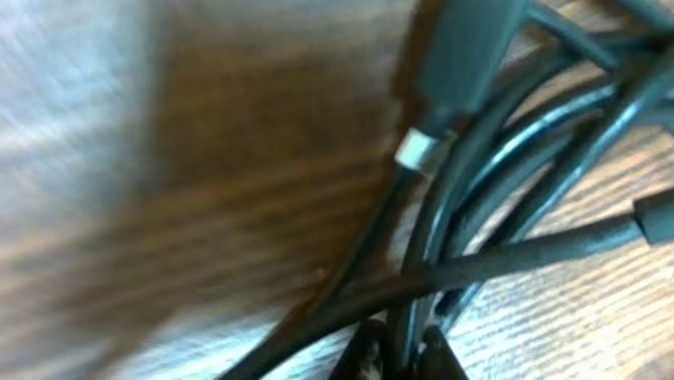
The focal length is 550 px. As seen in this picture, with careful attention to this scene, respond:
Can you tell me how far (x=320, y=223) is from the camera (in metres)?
0.099

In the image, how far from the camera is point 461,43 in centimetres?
8.0

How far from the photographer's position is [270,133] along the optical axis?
3.67 inches

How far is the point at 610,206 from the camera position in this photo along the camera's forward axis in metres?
0.107

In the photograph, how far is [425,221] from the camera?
0.090 metres

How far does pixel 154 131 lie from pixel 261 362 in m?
0.043

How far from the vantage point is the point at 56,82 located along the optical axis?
87 millimetres

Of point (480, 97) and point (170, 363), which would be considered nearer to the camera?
point (480, 97)

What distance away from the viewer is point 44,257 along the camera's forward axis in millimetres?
95

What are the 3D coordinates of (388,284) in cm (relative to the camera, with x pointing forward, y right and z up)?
(8.8, 0.8, -1.5)

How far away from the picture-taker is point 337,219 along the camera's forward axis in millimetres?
100

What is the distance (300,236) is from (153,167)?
0.088 feet

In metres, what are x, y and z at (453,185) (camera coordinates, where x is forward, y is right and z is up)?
(0.089, 0.019, 0.001)

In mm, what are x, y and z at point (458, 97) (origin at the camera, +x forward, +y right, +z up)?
(83, 19, 14)

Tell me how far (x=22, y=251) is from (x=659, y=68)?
4.24 inches

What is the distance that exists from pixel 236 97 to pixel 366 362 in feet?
0.149

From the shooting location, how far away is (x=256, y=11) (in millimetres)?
87

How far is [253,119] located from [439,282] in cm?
4.0

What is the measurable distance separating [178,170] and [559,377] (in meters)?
0.091
